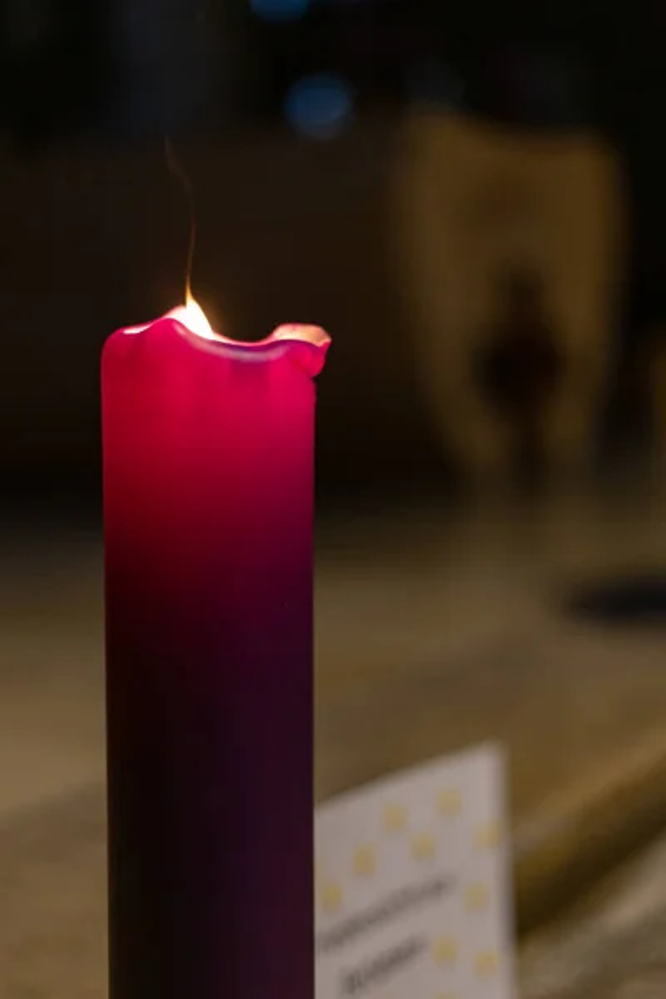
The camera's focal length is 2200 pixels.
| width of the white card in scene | 4.1 inches. |
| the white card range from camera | 36.6 inches. |
